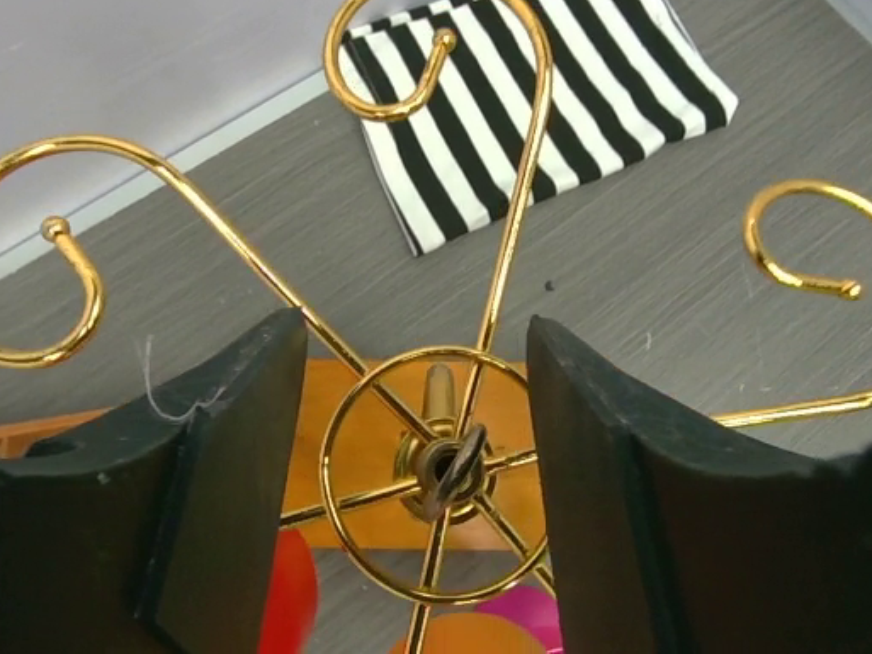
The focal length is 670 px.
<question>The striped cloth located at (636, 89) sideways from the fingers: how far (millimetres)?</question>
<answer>173mm to the right</answer>
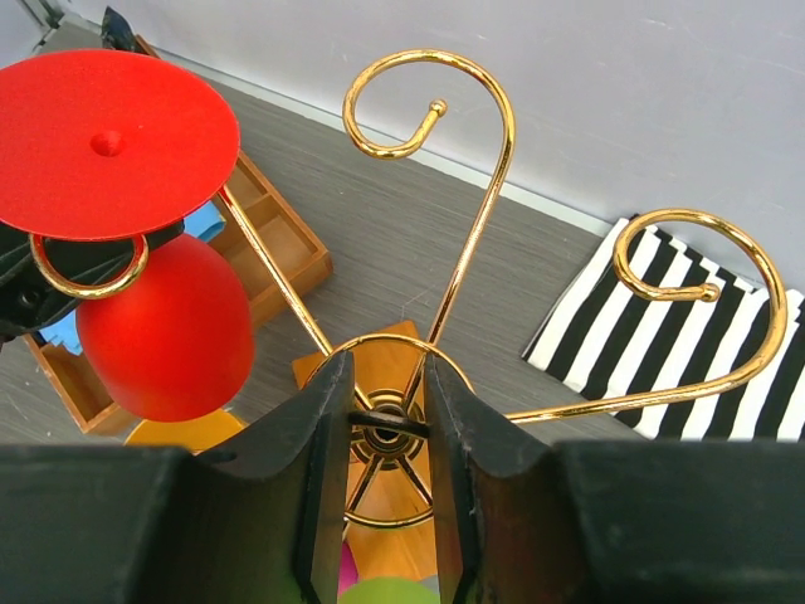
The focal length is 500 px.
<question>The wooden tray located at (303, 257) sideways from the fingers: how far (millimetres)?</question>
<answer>92mm to the left</answer>
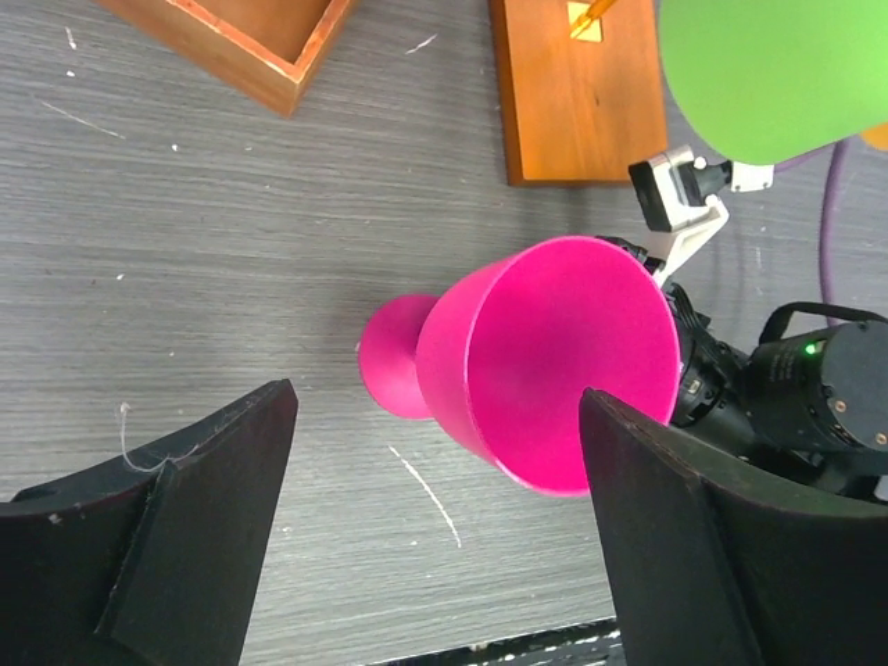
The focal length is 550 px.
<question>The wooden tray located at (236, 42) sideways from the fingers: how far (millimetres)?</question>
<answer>95mm to the left</answer>
